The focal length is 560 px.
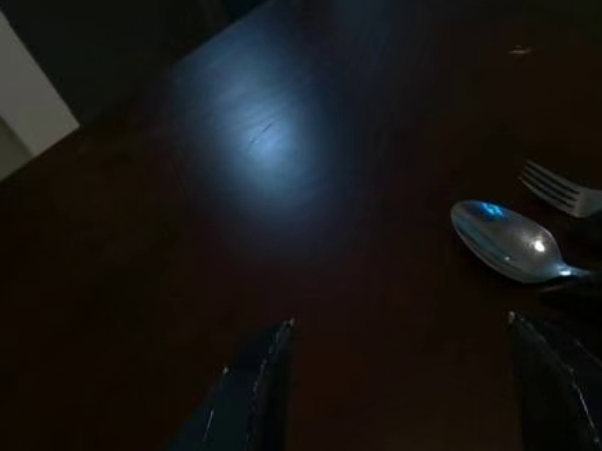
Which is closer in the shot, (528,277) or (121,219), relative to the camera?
(528,277)

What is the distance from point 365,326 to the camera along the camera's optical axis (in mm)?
272

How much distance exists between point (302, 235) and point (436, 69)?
0.553ft

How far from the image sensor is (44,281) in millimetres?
358

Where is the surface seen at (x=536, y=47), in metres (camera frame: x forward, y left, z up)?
(0.389, -0.164, 0.125)

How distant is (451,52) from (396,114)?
0.248ft

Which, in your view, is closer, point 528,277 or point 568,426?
point 568,426

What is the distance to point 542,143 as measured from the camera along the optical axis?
1.057 ft

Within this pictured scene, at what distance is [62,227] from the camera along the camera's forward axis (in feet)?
1.270

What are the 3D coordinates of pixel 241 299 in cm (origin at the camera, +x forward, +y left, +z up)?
(30.8, 3.2, -4.0)

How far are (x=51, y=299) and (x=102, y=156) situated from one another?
4.87 inches

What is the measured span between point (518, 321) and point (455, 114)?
0.274 metres

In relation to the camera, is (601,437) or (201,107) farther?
(201,107)

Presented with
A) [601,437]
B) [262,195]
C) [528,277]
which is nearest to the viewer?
[601,437]

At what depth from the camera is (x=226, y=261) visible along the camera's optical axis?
1.082 ft

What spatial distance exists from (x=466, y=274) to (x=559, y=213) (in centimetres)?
6.2

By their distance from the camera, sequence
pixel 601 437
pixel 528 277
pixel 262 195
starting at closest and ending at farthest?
1. pixel 601 437
2. pixel 528 277
3. pixel 262 195

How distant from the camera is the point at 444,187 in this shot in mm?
321

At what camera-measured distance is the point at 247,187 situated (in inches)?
14.50

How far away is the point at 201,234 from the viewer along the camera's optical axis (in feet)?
1.150

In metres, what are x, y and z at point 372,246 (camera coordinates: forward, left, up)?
(0.306, -0.039, -0.012)

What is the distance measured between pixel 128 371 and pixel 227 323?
0.187 feet

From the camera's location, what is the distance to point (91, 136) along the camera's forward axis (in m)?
0.445
